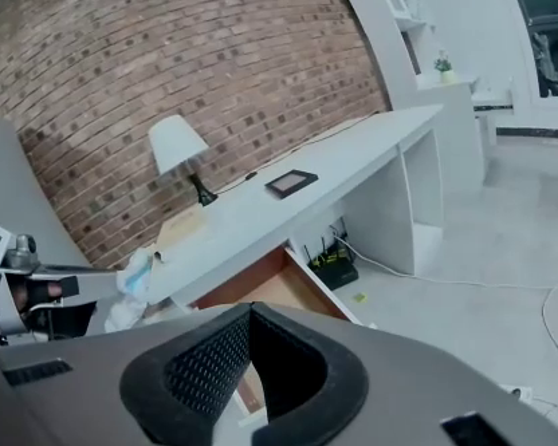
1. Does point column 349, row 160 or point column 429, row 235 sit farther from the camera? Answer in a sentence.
Of point column 349, row 160 and point column 429, row 235, the more distant from the viewpoint is point column 429, row 235.
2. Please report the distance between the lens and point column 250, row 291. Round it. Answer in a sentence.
The distance from the camera to point column 250, row 291 is 23 inches.
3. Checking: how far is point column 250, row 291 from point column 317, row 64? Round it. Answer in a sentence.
A string stretched from point column 250, row 291 to point column 317, row 64 would measure 50 inches.
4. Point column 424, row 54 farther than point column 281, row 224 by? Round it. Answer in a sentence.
Point column 424, row 54 sits deeper in the scene than point column 281, row 224, by 35 inches.
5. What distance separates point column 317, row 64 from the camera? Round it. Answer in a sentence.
Seen from the camera, point column 317, row 64 lies at a depth of 40 inches.
